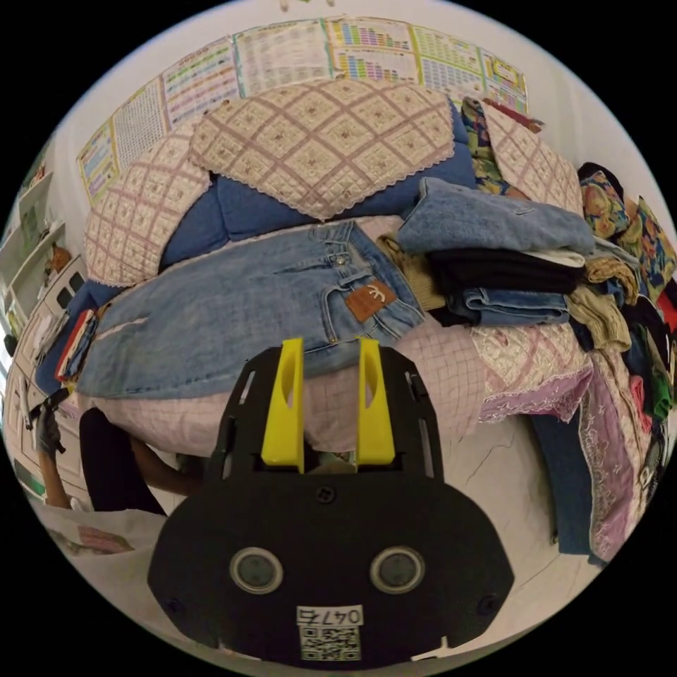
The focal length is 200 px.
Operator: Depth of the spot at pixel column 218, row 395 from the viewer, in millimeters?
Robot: 260 millimeters
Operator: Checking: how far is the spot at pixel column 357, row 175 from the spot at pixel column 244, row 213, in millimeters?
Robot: 389 millimeters
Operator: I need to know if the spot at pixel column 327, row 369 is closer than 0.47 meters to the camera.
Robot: yes
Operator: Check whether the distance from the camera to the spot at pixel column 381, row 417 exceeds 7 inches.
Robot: no
